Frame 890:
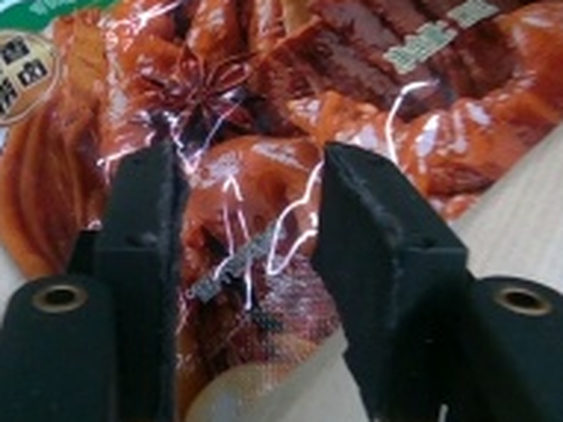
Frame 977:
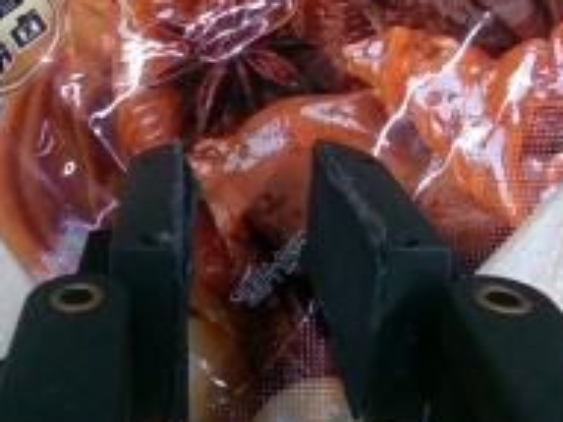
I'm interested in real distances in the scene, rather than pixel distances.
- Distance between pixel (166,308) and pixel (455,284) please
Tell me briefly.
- 3.2 cm
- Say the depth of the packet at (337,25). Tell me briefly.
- It's roughly 12.0 cm from the lens.
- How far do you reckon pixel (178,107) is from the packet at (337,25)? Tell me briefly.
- 3.4 cm or so.
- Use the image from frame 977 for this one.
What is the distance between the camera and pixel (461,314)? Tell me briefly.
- Close to 7.0 cm.
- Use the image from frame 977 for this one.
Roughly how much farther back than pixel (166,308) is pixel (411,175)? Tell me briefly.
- 4.4 cm more distance.
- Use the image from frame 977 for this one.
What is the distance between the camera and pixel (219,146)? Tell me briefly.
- The depth is 11.0 cm.
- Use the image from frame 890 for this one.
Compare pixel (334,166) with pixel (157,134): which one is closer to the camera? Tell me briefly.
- Pixel (334,166) is closer.
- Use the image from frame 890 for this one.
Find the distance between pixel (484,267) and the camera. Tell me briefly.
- It's roughly 14.9 cm from the lens.
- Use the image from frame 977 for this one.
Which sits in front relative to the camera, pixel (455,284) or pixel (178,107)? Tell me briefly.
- Pixel (455,284) is closest.
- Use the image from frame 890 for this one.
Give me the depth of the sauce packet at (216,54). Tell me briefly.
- It's 15.3 cm away.
